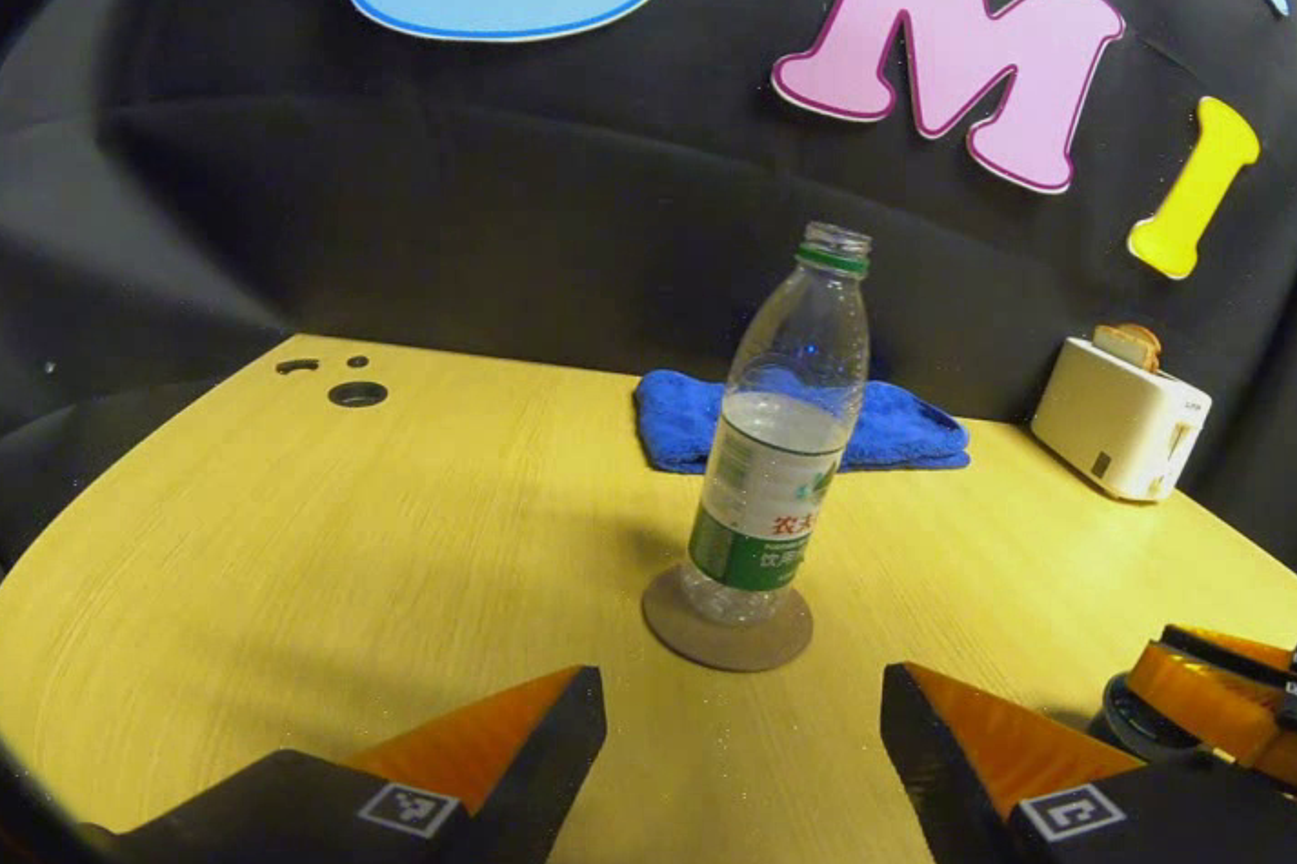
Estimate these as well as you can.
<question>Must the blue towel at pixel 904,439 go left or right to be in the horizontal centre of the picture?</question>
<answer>Left</answer>
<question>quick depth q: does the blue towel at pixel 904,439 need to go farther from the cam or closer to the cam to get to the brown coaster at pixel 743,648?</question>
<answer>Closer</answer>
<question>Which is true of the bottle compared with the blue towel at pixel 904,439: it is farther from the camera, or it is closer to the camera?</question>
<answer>Closer</answer>
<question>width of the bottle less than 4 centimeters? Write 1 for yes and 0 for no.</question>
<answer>0</answer>
